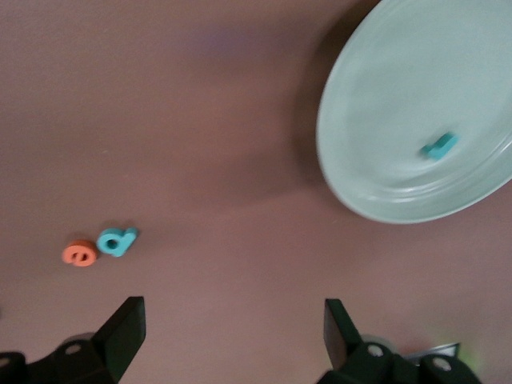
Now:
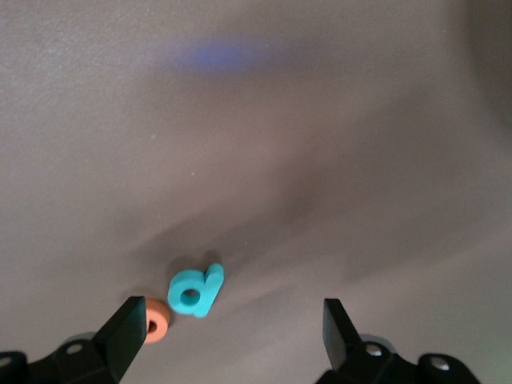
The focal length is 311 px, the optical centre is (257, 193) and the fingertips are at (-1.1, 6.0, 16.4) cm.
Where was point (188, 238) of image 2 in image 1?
[117, 210]
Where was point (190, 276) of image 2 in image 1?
[114, 232]
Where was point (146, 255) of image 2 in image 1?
[88, 214]
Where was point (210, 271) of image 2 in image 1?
[128, 231]
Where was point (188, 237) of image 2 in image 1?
[117, 209]
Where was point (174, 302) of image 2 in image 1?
[101, 245]
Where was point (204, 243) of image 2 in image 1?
[127, 214]
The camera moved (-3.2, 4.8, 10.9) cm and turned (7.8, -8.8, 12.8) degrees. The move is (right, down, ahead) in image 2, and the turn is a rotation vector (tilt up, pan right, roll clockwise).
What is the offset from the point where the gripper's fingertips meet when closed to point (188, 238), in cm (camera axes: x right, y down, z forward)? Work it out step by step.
Match in image 1: (117, 210)
Lens distortion: small
Without the rotation = (117, 210) rotated by (-7.8, 8.8, -12.8) degrees = (180, 275)
Parallax in y = 275 − 238 = 37 px
Pixels from centre = 275 − 193 = 82 px
Depth = (focal length × move down − pixels from centre × move ahead) ÷ parallax = (311 × 4.8 − 82 × 10.9) ÷ 37 = (1492.8 − 893.8) ÷ 37 = 599 ÷ 37 = 16.2 cm
Right of the camera = (x − centre x) × depth ÷ focal length = (188 − 257) × 16.2 ÷ 311 = -3.6 cm
Down from the camera = (y − centre y) × depth ÷ focal length = (238 − 193) × 16.2 ÷ 311 = 2.3 cm
From the fingertips = (right, down, depth) − fingertips = (-3.6, 2.3, 16.2) − (-1.1, 6.0, 16.4) = (-2.5, -3.7, -0.2) cm
Is that point where the fingertips would close? no
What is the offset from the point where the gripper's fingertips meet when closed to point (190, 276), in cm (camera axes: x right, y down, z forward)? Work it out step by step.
Match in image 1: (114, 232)
Lens distortion: small
Without the rotation = (114, 232) rotated by (-7.8, 8.8, -12.8) degrees = (181, 298)
Parallax in y = 298 − 276 = 22 px
Pixels from centre = 298 − 193 = 105 px
Depth = (focal length × move down − pixels from centre × move ahead) ÷ parallax = (311 × 4.8 − 105 × 10.9) ÷ 22 = (1492.8 − 1144.5) ÷ 22 = 348.3 ÷ 22 = 15.8 cm
Right of the camera = (x − centre x) × depth ÷ focal length = (190 − 257) × 15.8 ÷ 311 = -3.4 cm
Down from the camera = (y − centre y) × depth ÷ focal length = (276 − 193) × 15.8 ÷ 311 = 4.2 cm
From the fingertips = (right, down, depth) − fingertips = (-3.4, 4.2, 15.8) − (-1.1, 6.0, 16.4) = (-2.3, -1.8, -0.6) cm
Is that point where the fingertips would close? maybe
